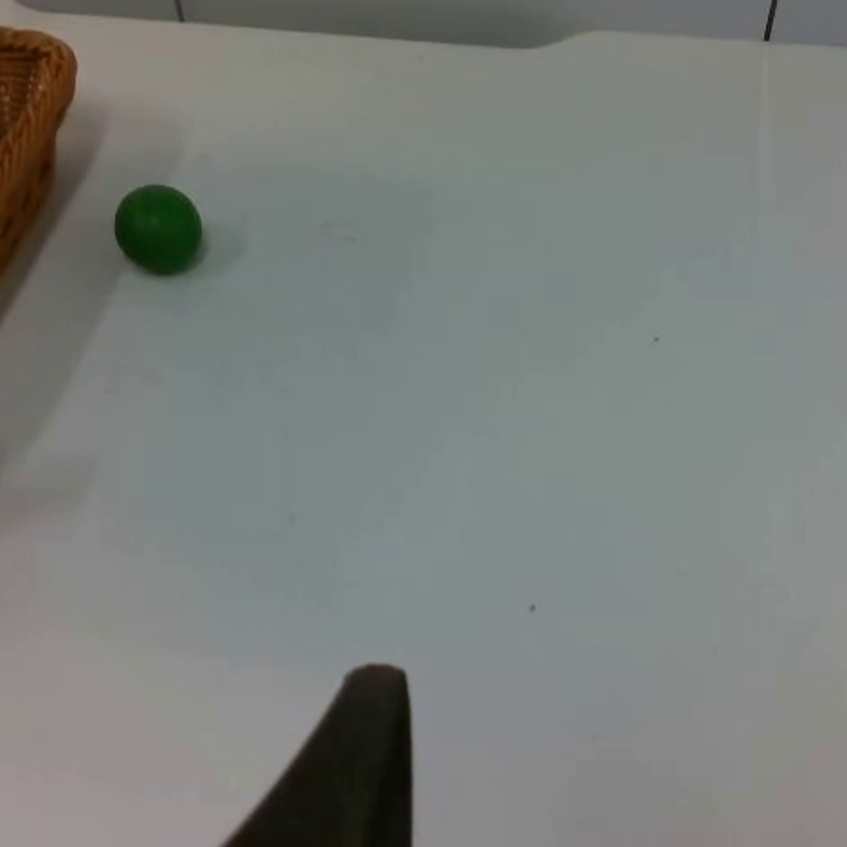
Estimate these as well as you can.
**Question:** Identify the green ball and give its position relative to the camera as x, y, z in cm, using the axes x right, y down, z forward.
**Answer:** [-15.1, -11.5, 55.6]

